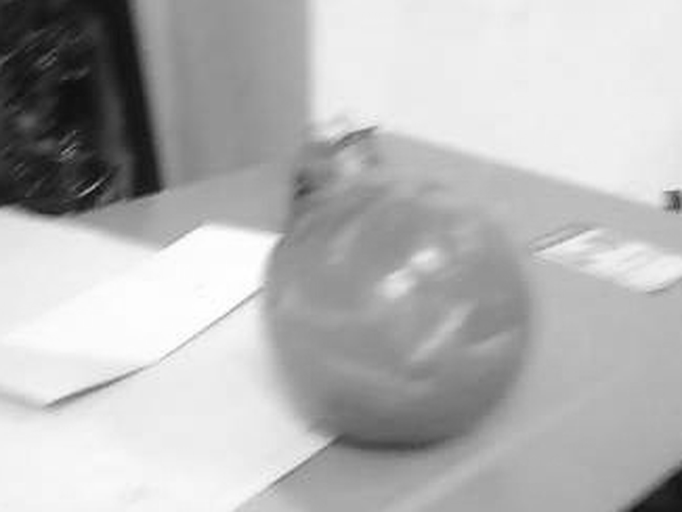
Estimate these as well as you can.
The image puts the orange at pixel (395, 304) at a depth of 229 millimetres.
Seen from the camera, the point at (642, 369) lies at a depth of 306 millimetres.
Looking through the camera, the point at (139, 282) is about 355 millimetres away.
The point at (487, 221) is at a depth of 246 millimetres.
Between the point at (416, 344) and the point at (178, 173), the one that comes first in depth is the point at (416, 344).
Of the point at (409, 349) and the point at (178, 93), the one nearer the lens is the point at (409, 349).
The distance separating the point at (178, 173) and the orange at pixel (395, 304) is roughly 604 millimetres.
